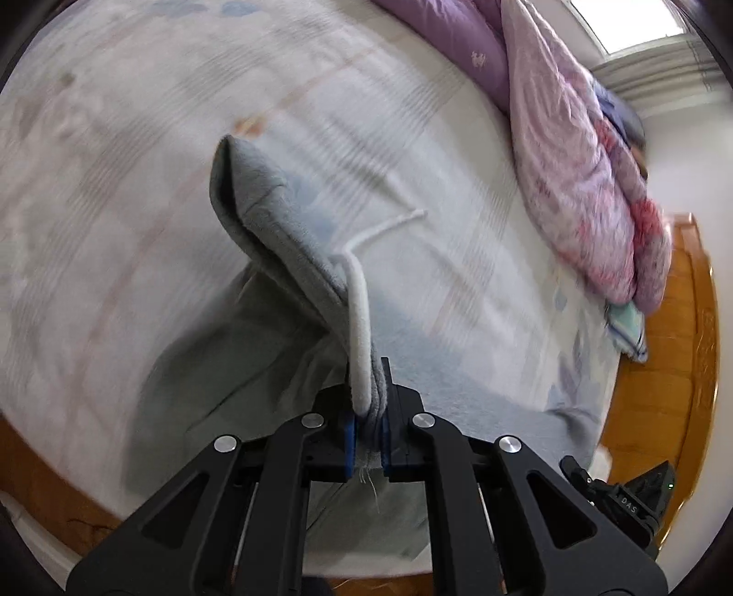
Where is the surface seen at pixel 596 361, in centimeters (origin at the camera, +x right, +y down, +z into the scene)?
(69.8, 19.2, 62.5)

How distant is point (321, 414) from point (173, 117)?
0.301 meters

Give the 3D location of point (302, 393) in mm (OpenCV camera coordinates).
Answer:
(-56, 82, 228)

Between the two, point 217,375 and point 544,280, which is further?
point 544,280

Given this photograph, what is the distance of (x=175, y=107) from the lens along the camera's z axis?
186 mm

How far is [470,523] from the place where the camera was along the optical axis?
0.142 ft

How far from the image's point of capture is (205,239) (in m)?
0.208

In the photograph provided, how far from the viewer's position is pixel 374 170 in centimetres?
28.9

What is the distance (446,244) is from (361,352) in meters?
0.269

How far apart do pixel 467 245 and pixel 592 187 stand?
1.326ft

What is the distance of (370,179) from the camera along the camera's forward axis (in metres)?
0.286

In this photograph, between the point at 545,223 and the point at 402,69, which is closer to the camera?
the point at 402,69

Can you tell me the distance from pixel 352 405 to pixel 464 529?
0.059m

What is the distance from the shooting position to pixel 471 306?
344mm

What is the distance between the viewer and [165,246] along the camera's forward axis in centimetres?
19.1

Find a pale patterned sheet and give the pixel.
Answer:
[137, 136]

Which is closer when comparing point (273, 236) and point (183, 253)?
point (273, 236)

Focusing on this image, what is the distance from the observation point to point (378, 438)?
93 mm

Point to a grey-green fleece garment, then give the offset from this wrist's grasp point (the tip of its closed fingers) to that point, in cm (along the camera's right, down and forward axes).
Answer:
[255, 207], offset (-4.3, -7.0, -3.0)

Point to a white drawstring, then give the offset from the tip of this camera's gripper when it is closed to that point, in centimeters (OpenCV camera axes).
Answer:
[359,321], offset (-0.2, -2.7, -3.4)
